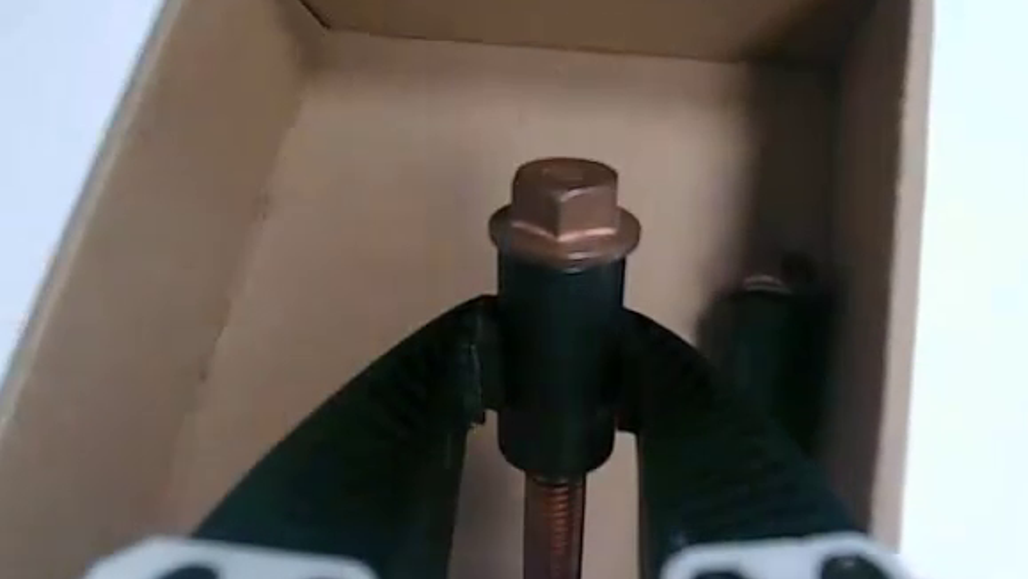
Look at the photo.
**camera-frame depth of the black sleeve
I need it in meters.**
0.121

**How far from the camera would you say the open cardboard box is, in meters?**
0.209

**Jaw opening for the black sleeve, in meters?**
0.019

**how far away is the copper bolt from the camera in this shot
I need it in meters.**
0.114

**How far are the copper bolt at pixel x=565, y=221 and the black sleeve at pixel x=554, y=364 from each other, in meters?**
0.023

